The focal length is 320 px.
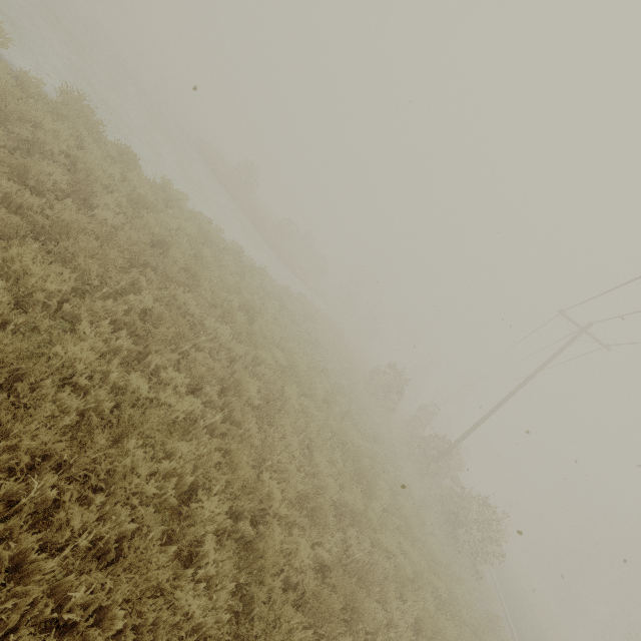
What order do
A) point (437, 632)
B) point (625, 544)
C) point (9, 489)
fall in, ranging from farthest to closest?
point (625, 544) → point (437, 632) → point (9, 489)

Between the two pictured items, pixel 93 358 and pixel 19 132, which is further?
pixel 19 132

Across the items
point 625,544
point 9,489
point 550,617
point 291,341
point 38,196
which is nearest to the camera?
point 9,489

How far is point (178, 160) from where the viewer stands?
17109 mm

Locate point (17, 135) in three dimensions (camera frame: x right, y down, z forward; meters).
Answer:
(-5.55, -3.38, 5.87)

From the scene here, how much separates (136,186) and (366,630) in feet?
34.0

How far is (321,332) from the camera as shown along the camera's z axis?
18062 millimetres

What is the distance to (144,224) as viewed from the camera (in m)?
7.12

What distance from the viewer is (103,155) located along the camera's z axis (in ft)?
27.5

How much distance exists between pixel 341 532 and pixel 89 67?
1902cm

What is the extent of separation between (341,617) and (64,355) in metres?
4.88

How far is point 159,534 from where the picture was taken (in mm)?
3326

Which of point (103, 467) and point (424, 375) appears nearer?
point (103, 467)

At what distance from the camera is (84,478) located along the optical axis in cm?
330

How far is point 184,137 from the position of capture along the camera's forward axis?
900 inches

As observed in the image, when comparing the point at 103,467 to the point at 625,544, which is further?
the point at 625,544

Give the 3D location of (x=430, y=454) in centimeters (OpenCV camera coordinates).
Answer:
(601, 733, 1756)

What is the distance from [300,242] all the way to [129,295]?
111 feet

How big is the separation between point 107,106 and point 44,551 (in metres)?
15.1

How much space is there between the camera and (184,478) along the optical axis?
405 centimetres

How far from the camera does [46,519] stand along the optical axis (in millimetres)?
2830
